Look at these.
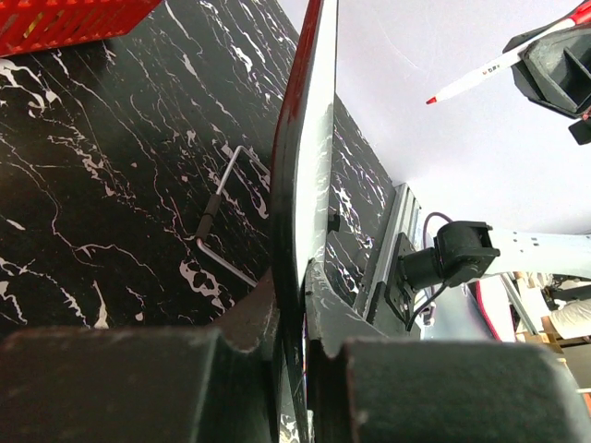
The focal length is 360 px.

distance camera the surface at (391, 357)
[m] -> Approx. 0.037 meters
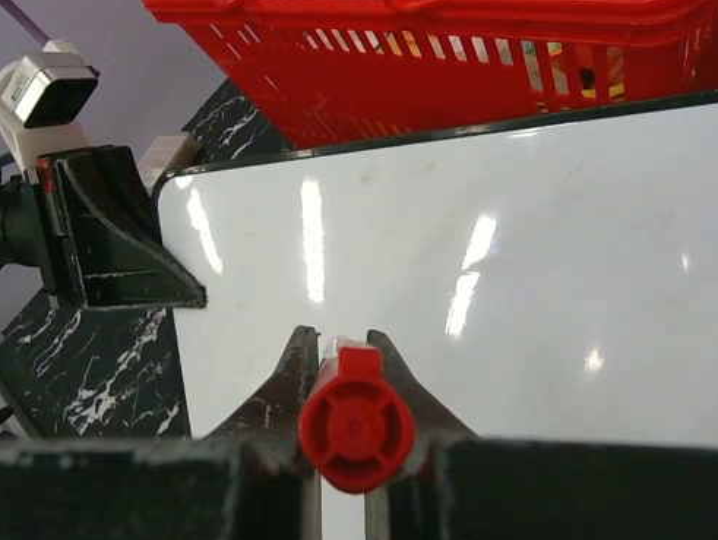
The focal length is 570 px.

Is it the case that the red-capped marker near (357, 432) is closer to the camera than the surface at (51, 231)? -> Yes
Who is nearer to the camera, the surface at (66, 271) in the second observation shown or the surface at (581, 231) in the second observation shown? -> The surface at (581, 231) in the second observation shown
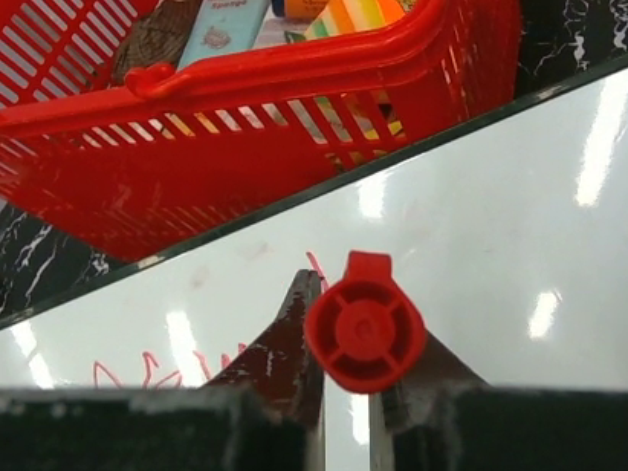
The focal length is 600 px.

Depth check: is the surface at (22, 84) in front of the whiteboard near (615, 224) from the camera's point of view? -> No
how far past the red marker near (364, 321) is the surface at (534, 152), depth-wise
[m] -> Approx. 0.150 meters
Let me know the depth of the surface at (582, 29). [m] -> Approx. 0.509 meters
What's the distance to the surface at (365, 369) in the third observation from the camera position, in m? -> Approx. 0.079 meters
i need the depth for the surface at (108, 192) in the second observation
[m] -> Approx. 0.372 meters
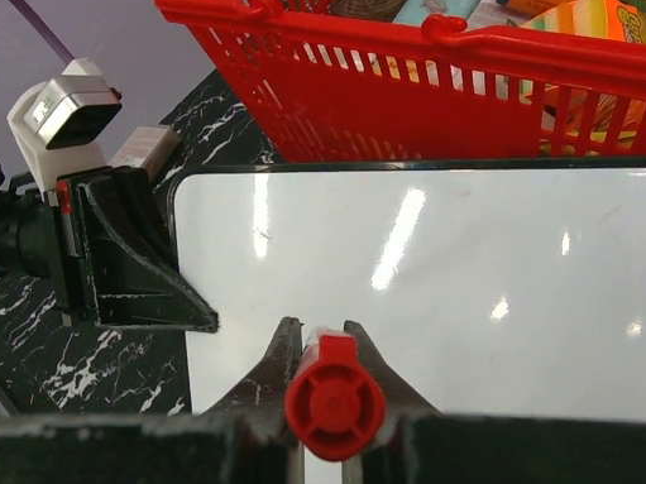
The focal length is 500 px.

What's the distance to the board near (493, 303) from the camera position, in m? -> Approx. 0.263 meters
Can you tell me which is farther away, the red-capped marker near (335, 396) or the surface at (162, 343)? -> The surface at (162, 343)
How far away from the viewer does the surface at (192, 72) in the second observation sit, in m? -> Approx. 0.831 meters
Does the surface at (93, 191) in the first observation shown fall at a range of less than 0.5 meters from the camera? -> Yes
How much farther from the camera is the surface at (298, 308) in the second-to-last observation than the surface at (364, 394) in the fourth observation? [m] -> 0.051 meters
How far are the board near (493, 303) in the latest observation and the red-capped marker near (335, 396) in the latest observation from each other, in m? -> Approx. 0.216 meters
